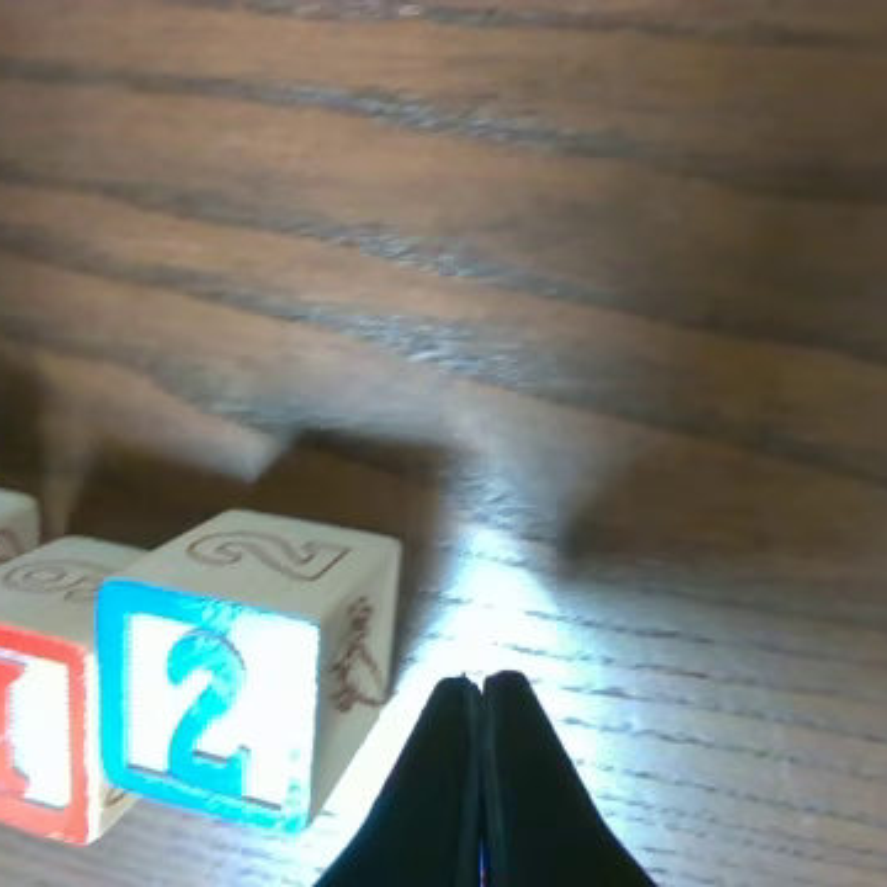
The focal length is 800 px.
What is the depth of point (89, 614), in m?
0.11
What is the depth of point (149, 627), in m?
0.10
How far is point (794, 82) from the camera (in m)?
0.10
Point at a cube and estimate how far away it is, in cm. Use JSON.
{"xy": [245, 619], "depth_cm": 9.3}
